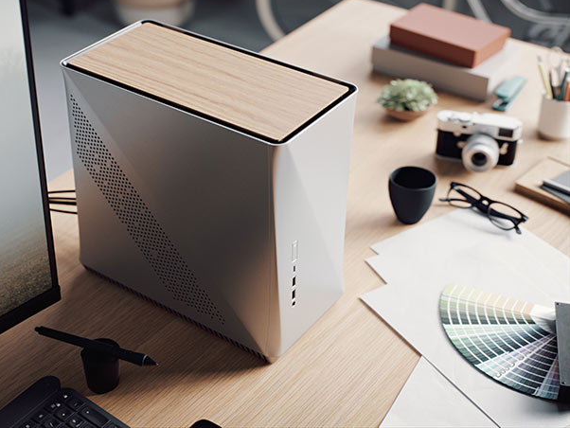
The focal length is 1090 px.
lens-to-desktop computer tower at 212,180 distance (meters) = 1.27
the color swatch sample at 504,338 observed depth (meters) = 1.36
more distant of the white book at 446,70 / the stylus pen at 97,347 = white book
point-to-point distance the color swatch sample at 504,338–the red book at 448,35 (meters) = 0.65
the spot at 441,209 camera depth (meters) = 1.58
